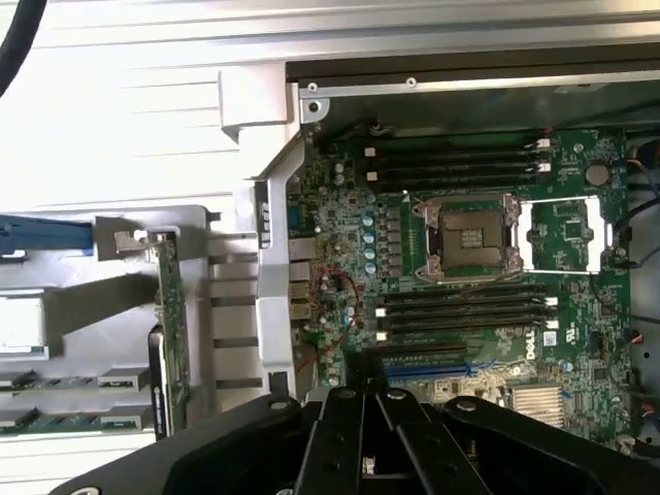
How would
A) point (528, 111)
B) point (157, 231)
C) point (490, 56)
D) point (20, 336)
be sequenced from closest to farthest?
1. point (490, 56)
2. point (20, 336)
3. point (528, 111)
4. point (157, 231)

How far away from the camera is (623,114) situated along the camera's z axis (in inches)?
12.53

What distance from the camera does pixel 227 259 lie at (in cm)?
38.0

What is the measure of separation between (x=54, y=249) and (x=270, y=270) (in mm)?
185

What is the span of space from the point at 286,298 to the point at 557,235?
277 millimetres

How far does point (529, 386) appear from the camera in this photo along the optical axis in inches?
14.36

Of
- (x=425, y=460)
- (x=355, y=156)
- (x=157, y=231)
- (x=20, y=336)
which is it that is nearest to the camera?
(x=425, y=460)

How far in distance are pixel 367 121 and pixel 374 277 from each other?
0.444 ft

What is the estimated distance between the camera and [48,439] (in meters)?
0.386

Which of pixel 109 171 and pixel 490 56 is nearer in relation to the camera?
pixel 490 56

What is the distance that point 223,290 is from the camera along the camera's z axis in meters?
0.381

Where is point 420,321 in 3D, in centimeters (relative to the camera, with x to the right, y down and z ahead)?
(8.1, 6.2, 36.2)

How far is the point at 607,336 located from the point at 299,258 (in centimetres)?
29.0

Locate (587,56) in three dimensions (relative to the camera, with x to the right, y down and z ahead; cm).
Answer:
(13.1, -9.9, 20.4)

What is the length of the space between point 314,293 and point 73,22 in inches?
13.10

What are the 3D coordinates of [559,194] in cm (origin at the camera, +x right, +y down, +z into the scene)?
(20.6, -5.2, 36.1)

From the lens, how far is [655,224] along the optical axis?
1.206 ft

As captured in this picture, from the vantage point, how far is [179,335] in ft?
1.094

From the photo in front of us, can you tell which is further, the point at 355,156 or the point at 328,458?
the point at 355,156

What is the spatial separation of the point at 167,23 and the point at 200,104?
0.080 meters

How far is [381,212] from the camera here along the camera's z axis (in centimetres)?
35.9

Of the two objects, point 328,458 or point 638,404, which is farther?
point 638,404

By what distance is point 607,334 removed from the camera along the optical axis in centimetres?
36.7
